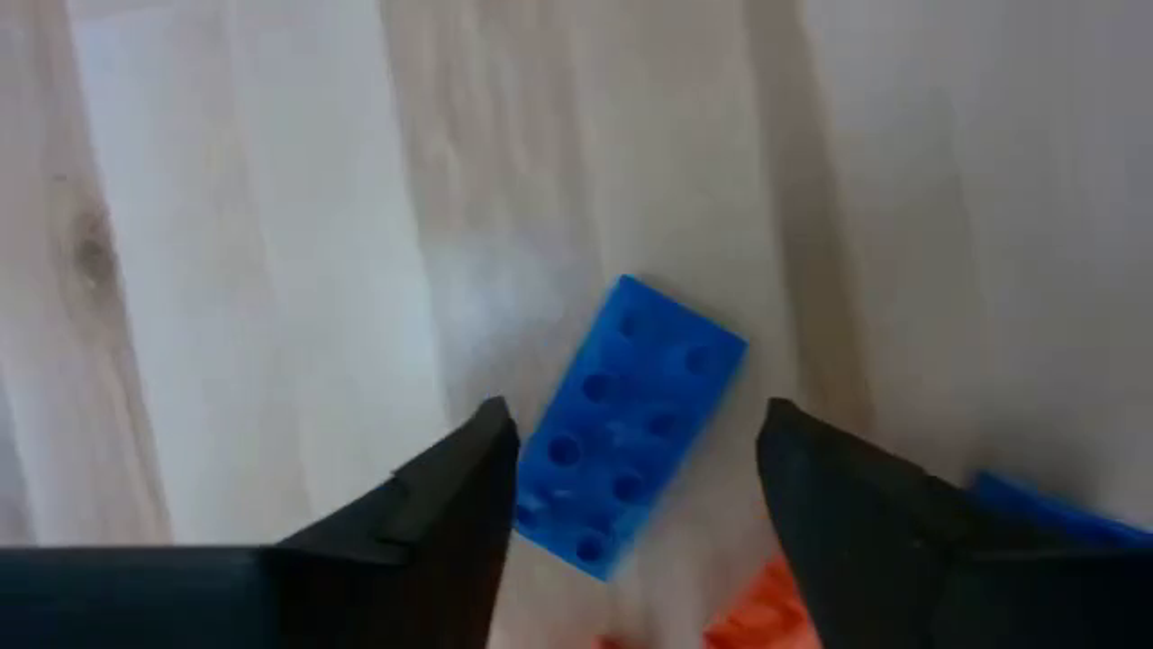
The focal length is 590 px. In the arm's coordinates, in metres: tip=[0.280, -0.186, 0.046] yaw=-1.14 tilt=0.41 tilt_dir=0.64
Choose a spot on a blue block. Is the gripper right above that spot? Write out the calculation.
Blue block: pixel (629, 424)
Where the gripper would land: (636, 422)
Offset right in the picture ~ -0.001 m
Offset up in the picture ~ 0.000 m
Picture right, in the arm's axes = (cos(yaw), sin(yaw)) = (cos(-1.14), sin(-1.14)) = (0.418, -0.909)
Picture up, in the arm's axes = (-sin(yaw), cos(yaw)) = (0.909, 0.418)
Move = offset right * picture right + offset up * picture up = -0.001 * (0.418, -0.909) + 0.000 * (0.909, 0.418) = (0.000, 0.001) m
Target = tip + move = (0.280, -0.186) + (0.000, 0.001) = (0.280, -0.185) m
Length of the move = sqrt(0.000**2 + 0.001**2) = 0.001 m
Lined up (within 0.02 m)? 0.001 < 0.02, so yes
